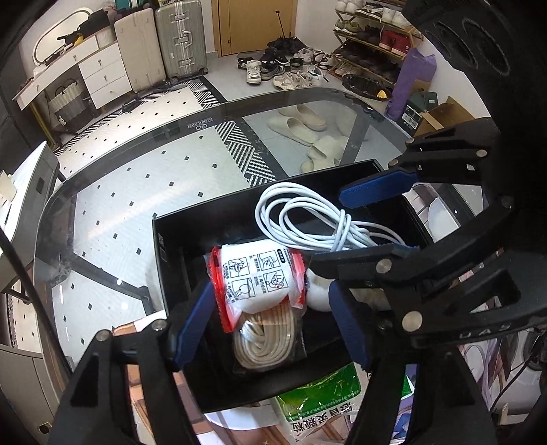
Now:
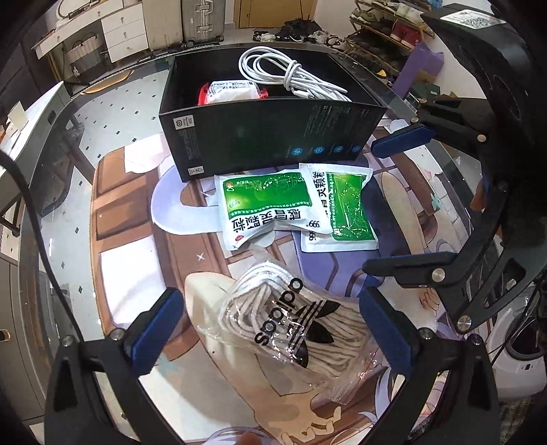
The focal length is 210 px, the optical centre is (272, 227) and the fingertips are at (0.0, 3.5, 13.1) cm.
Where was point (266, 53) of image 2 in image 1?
[297, 198]
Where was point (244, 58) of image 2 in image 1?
[262, 207]
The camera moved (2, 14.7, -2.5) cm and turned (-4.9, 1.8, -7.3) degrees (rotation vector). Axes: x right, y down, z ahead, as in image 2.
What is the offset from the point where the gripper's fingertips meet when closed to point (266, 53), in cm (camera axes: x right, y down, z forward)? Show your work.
Match in image 1: (297, 198)
Lens distortion: too large to triangulate
Estimated depth ~ 15.8 cm
Right of the camera ~ -0.5 cm
Down from the camera ~ -17.4 cm
Offset = (right, down, depth) - fingertips = (-0.5, -17.4, 15.8) - (0.0, 3.5, 13.1) = (-0.5, -20.9, 2.7) cm
Between the fingers? no
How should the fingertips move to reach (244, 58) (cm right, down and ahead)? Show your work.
Match in image 1: (262, 207)
Lens distortion: too large to triangulate
Estimated depth ~ 16.3 cm
Right of the camera ~ -2.9 cm
Down from the camera ~ -17.3 cm
Offset = (right, down, depth) - fingertips = (-2.9, -17.3, 16.3) - (0.0, 3.5, 13.1) = (-2.9, -20.8, 3.2) cm
Between the fingers? no
